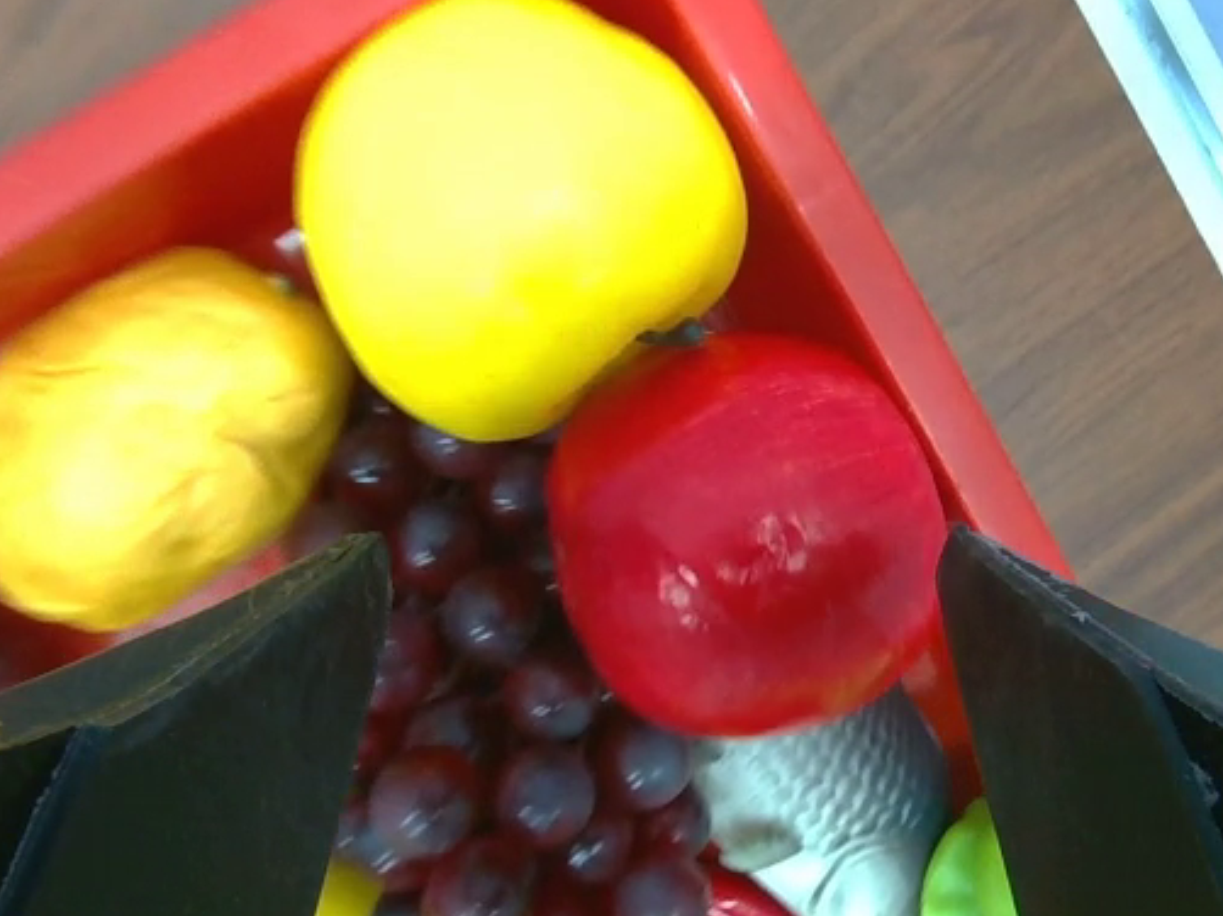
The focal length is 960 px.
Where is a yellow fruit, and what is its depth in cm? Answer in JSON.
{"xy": [517, 186], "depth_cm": 14.7}
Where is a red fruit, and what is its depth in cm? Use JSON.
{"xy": [744, 515], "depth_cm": 15.8}
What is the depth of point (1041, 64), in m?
0.25
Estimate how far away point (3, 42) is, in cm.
22.0
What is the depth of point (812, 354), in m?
0.17
